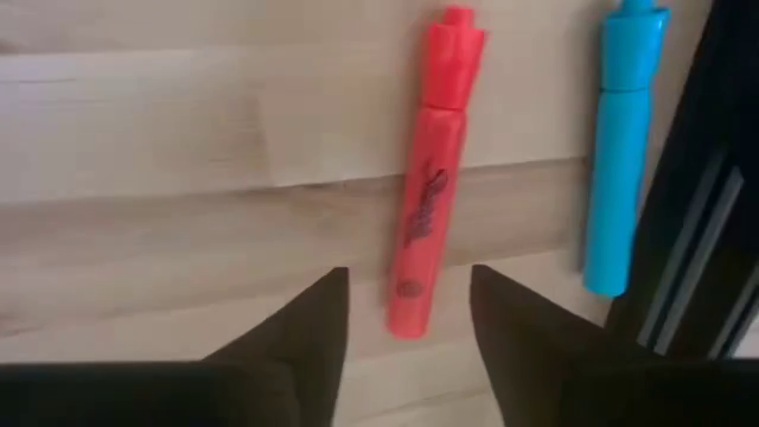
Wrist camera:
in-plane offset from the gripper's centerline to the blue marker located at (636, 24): right 7.3 cm and up 7.0 cm
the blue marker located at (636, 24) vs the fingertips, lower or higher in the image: higher
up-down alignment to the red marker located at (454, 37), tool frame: up 6.5 cm
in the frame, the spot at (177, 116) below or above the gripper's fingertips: above
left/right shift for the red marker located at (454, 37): right 1.3 cm
